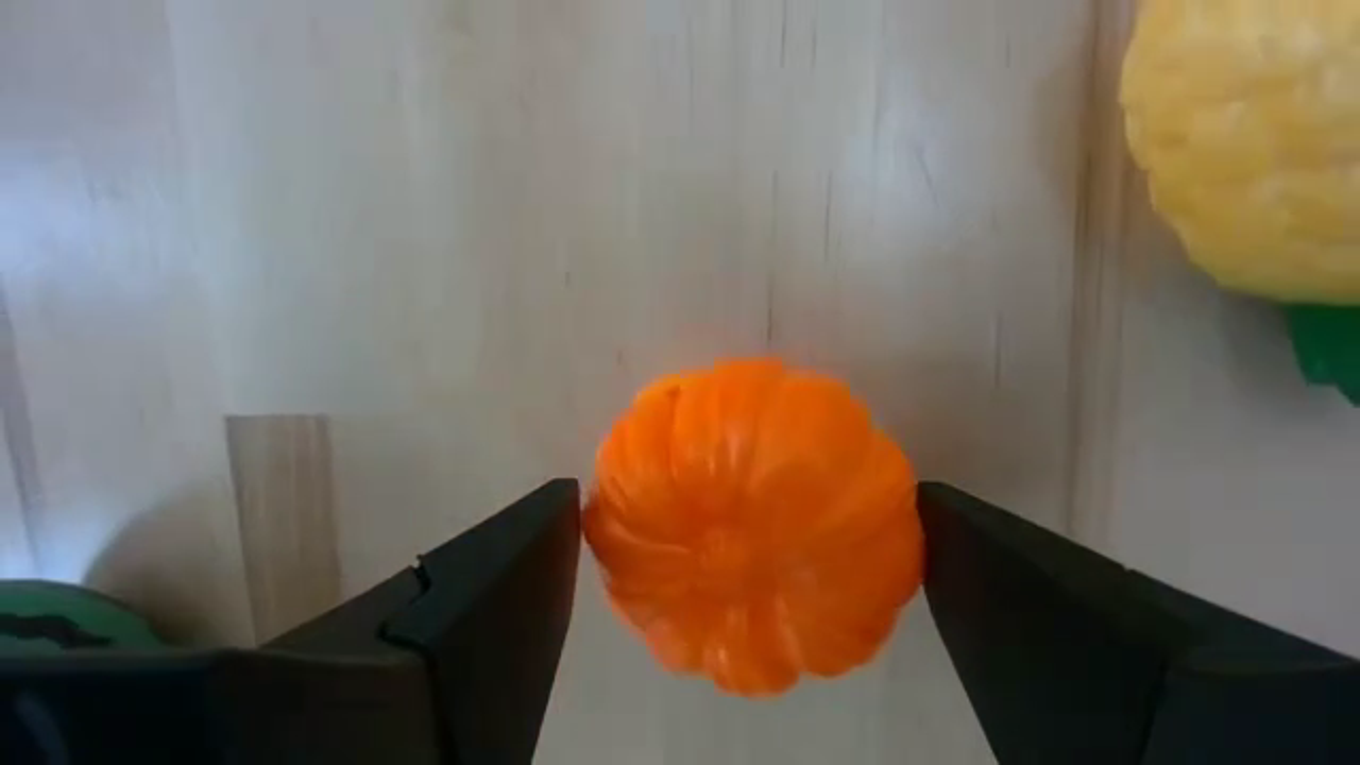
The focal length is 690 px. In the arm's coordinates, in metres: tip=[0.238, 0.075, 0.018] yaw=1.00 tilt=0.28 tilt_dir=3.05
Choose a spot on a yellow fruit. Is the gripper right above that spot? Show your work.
Yellow fruit: pixel (1239, 98)
Spot straight below the gripper: (749, 515)
Offset right in the picture ≈ 0.062 m
Offset up in the picture ≈ 0.059 m
Picture right, in the arm's axes = (cos(yaw), sin(yaw)) = (cos(1.00), sin(1.00)) = (0.540, 0.841)
Picture up, in the arm's axes = (-sin(yaw), cos(yaw)) = (-0.841, 0.540)
Move = offset right × picture right + offset up × picture up = 0.062 × (0.540, 0.841) + 0.059 × (-0.841, 0.540) = (-0.016, 0.084) m
New position = tip + move = (0.238, 0.075) + (-0.016, 0.084) = (0.222, 0.159) m
Distance to move = √((-0.016)² + 0.084²) = 0.086 m
Lined up (within 0.02 m)? 0.086 ≥ 0.02, so no
